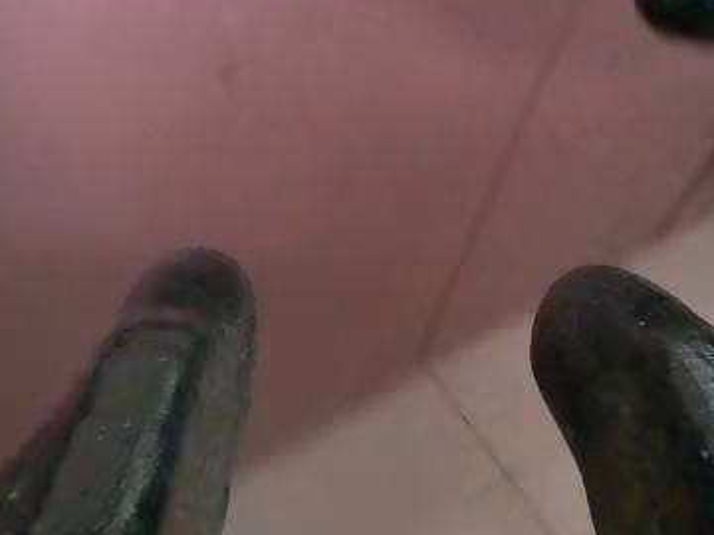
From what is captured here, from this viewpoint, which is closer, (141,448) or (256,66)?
(141,448)

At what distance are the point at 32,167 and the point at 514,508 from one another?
635mm

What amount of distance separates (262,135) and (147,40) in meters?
0.093

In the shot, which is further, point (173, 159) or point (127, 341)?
point (173, 159)

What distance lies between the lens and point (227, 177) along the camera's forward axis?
40.0 centimetres

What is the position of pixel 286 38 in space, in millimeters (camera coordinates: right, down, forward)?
(-31, -101, 347)

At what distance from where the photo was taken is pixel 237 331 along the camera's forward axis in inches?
3.43

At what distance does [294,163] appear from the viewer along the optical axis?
42.1 cm

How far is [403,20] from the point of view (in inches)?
14.92

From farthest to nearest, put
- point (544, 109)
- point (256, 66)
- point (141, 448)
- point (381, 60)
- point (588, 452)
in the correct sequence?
point (544, 109), point (381, 60), point (256, 66), point (588, 452), point (141, 448)

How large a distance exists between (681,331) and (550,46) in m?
0.424

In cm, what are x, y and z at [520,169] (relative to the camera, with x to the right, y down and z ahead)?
(12.0, -7.3, 58.9)

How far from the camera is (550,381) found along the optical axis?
3.93 inches

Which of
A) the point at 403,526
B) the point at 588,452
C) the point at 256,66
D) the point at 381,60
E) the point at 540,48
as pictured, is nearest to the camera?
the point at 588,452

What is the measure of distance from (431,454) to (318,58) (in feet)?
1.808

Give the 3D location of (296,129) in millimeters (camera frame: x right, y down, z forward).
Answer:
(-31, -70, 400)

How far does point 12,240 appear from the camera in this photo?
35.2 centimetres

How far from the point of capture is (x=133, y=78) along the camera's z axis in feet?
1.039

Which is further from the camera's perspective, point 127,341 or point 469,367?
point 469,367

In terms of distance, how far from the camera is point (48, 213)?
1.149 feet

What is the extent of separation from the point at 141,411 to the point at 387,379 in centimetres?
78.2

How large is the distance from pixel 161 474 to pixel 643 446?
0.142 ft

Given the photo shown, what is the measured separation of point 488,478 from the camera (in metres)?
0.823
